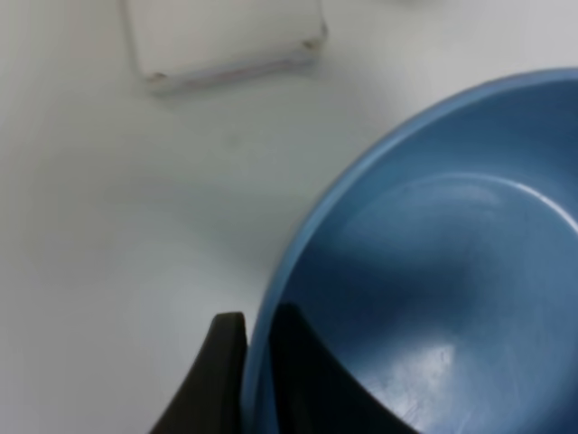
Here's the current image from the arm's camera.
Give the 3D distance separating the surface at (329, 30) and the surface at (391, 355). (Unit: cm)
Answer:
16.9 centimetres
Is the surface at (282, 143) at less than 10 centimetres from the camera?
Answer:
nope
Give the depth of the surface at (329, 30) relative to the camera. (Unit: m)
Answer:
0.259 metres
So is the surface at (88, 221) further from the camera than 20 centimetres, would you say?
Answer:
yep
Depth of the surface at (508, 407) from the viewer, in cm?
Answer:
15.2 centimetres
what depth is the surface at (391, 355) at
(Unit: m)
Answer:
0.148 metres
